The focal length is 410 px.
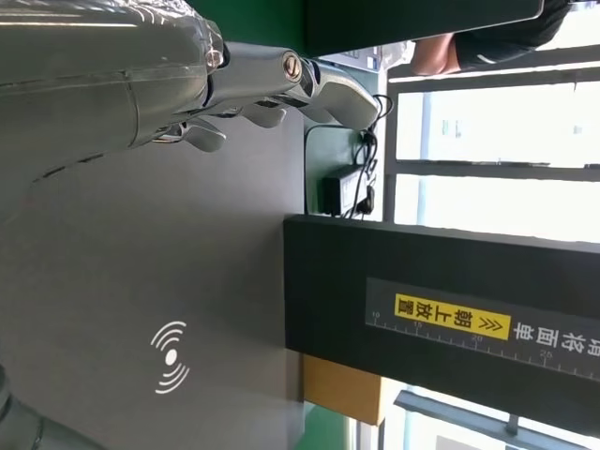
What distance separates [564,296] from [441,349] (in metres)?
0.098

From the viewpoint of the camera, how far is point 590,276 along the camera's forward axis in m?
0.278

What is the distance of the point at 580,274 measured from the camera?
281mm

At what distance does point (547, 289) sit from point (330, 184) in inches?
10.67

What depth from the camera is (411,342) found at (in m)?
0.351

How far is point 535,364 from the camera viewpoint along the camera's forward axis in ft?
0.993

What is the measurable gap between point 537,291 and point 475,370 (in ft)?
0.260

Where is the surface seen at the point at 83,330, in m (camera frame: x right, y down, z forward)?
(-0.123, 0.060, 0.221)

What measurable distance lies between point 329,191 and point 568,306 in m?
0.284

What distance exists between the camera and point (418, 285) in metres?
0.340

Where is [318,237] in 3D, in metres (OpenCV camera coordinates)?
(0.016, 0.012, 0.387)

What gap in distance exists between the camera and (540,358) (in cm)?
30.0

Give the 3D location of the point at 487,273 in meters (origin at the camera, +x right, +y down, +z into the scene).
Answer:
(0.139, 0.036, 0.311)

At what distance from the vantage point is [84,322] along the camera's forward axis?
22.1 centimetres

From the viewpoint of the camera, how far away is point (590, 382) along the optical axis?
0.940 ft

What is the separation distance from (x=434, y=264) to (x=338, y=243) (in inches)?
3.35

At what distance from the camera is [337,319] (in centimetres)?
38.8

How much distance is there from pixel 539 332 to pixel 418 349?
9.0cm
